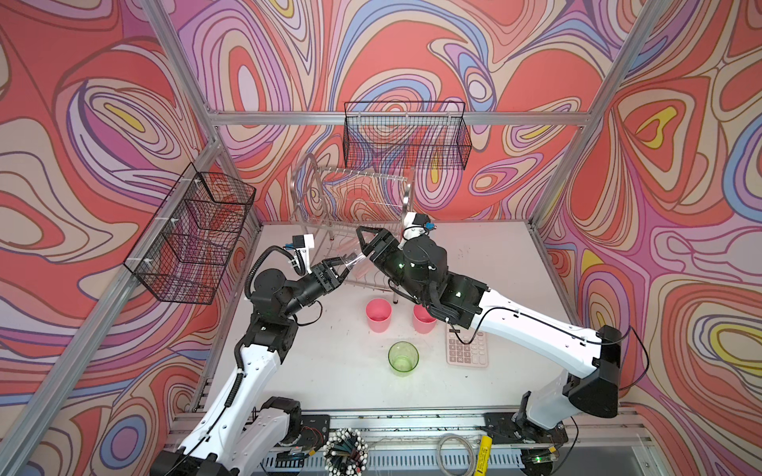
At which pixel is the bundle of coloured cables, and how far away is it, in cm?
(346, 446), 60.2 cm
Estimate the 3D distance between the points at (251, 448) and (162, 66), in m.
0.924
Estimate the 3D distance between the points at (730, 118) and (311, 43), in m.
0.952
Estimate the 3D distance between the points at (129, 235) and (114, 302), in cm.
16.1
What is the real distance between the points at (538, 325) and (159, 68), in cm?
104.6
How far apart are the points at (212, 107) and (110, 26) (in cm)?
29.2
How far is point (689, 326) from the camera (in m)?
0.640
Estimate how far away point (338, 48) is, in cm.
81.0
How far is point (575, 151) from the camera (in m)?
1.012
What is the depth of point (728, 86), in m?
0.575
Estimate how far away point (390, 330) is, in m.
0.922
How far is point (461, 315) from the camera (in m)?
0.490
